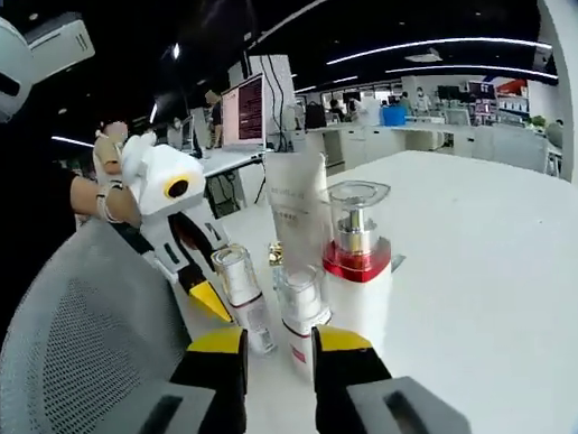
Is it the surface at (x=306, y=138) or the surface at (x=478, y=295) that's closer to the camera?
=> Should be the surface at (x=478, y=295).
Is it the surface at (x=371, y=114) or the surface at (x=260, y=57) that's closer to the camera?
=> Should be the surface at (x=371, y=114).
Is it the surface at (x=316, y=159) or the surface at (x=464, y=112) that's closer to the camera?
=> Should be the surface at (x=316, y=159).
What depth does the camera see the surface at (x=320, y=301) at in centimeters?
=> Somewhere near 13 centimetres.
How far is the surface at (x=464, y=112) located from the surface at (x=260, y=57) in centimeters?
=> Just about 379 centimetres.
